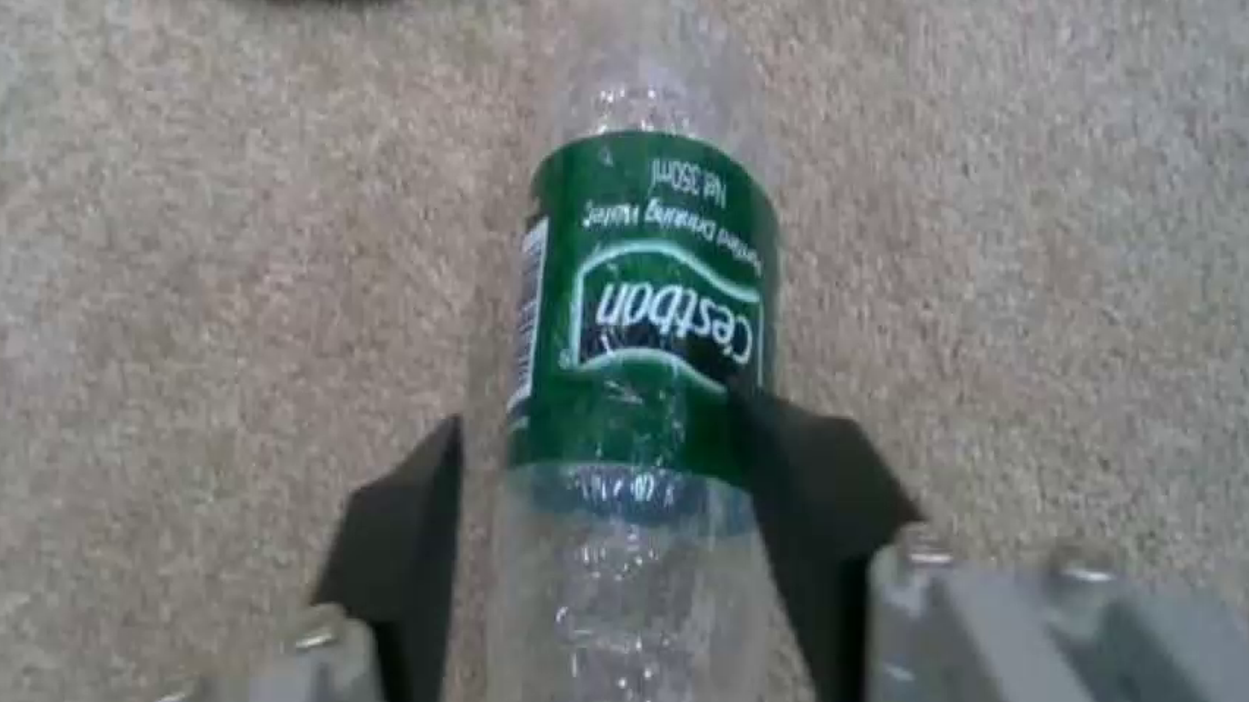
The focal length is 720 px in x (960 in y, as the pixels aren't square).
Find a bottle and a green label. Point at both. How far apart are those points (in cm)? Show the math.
Bottle: at (629, 598), depth ≈ 11.4 cm
Green label: at (650, 276), depth ≈ 12.2 cm
Offset across the image ≈ 3.9 cm
Depth offset = 12.2 - 11.4 = 0.8 cm
Total distance = √(offset across the image² + depth offset²) = √(3.9² + 0.8²) = 4.0 cm
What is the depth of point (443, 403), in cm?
19.5
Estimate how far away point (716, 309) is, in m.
0.124
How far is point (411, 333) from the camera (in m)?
0.200
